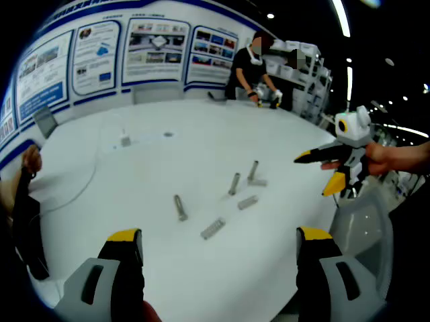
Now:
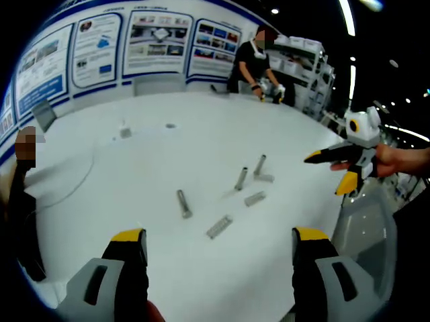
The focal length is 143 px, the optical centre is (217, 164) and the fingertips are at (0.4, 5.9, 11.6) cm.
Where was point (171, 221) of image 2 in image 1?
[168, 224]
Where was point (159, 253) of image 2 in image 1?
[156, 254]
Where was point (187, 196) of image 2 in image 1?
[183, 200]
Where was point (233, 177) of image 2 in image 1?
[227, 182]
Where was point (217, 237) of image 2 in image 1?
[211, 238]
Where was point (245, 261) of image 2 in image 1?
[239, 261]
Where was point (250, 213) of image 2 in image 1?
[244, 216]
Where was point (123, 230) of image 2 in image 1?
[119, 230]
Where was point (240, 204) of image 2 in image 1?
[234, 207]
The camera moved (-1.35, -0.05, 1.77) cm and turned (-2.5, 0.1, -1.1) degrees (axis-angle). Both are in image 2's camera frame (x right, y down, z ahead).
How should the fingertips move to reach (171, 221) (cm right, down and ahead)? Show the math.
In image 1: (168, 224)
Lens distortion: small
Corrected for the turn = (168, 224) rotated by (2.5, -0.1, 1.1) degrees = (167, 216)
Disparity in y = 216 - 221 = -5 px, too small to triangulate
Depth by eye: about 22.0 cm
Right of the camera: about -7.8 cm
Down from the camera: about 9.8 cm
Offset = (right, down, depth) - fingertips = (-7.8, 9.8, 22.0) - (0.4, 5.9, 11.6) = (-8.2, 3.9, 10.4) cm
Between the fingers? no
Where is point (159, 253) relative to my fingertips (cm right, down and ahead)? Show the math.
In image 1: (156, 254)
Lens distortion: too large to triangulate
Depth by eye: about 17.1 cm
Right of the camera: about -8.7 cm
Down from the camera: about 13.5 cm
Offset = (right, down, depth) - fingertips = (-8.7, 13.5, 17.1) - (0.4, 5.9, 11.6) = (-9.1, 7.6, 5.5) cm
Between the fingers? no
